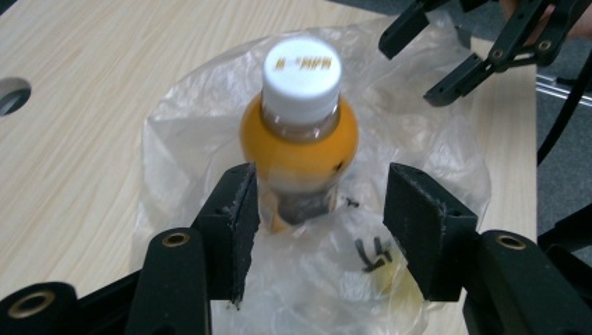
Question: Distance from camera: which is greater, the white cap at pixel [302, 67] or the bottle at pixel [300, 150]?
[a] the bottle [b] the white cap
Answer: a

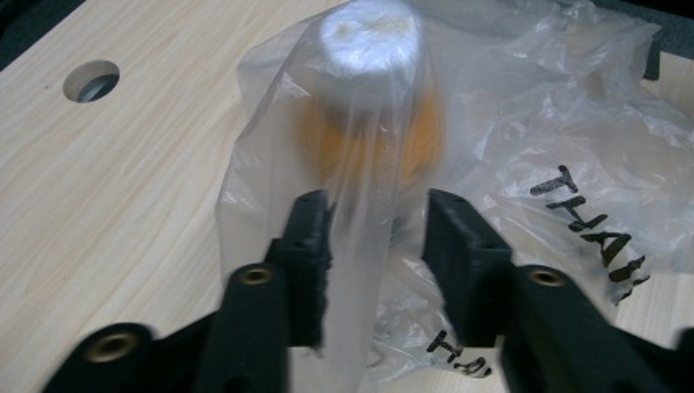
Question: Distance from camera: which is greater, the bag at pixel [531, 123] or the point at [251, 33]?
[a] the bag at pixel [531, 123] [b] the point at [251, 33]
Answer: b

